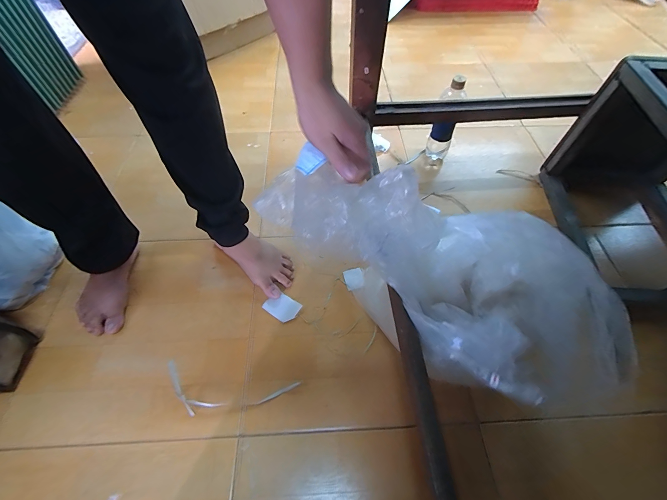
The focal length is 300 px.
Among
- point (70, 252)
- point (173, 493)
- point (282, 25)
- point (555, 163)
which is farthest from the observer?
point (555, 163)

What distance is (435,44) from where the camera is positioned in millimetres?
1208

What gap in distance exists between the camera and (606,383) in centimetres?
31.8

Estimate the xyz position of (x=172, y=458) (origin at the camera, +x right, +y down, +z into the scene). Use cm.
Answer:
(-25.1, 32.5, 47.4)

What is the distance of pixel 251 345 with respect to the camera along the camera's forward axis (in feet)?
1.893

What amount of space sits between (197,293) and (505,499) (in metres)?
0.637

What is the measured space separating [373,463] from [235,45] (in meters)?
1.388

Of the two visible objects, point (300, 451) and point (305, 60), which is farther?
point (300, 451)

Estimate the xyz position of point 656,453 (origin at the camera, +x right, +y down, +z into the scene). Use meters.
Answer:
(0.521, 0.329, 0.490)

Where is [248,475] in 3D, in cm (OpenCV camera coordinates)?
(-13.1, 34.7, 46.8)

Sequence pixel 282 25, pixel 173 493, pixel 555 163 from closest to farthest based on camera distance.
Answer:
pixel 282 25
pixel 173 493
pixel 555 163

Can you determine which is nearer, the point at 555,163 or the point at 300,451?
the point at 300,451

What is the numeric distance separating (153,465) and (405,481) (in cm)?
38.8

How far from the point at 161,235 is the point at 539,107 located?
925 mm

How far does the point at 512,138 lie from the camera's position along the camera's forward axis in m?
0.916

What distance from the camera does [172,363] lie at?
545 millimetres

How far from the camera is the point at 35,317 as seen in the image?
61.3cm

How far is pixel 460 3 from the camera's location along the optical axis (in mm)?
1308

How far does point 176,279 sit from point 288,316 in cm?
26.5

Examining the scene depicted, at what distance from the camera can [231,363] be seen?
1.829 feet

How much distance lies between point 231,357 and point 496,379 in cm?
44.2

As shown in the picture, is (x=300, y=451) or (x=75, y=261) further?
(x=75, y=261)

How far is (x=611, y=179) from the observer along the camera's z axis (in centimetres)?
80.4
